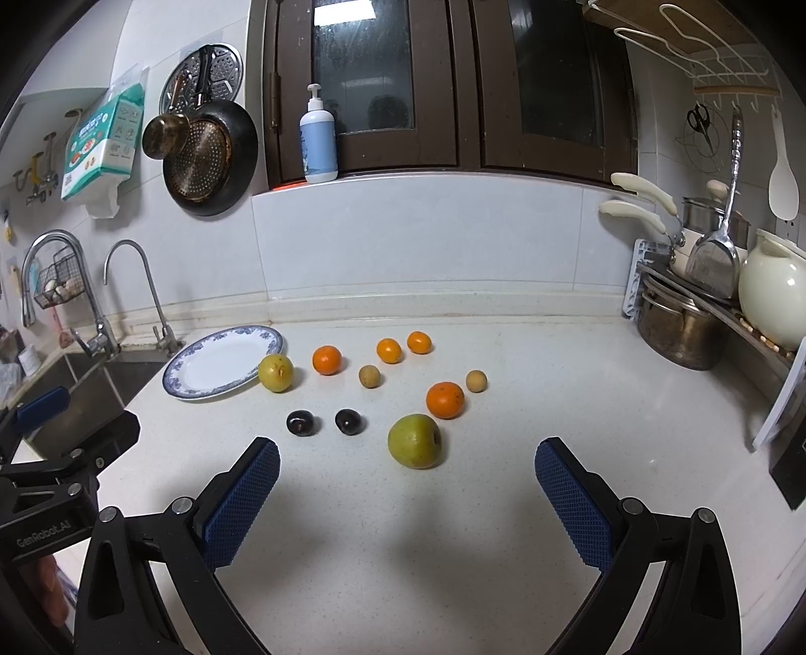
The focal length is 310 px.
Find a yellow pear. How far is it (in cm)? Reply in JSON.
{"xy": [276, 373], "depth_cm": 35.2}
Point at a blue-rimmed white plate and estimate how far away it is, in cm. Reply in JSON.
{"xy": [222, 363], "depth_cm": 43.4}
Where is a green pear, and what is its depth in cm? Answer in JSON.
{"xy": [414, 441], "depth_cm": 24.7}
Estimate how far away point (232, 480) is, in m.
0.076
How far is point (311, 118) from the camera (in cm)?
39.1
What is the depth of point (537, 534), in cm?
19.8
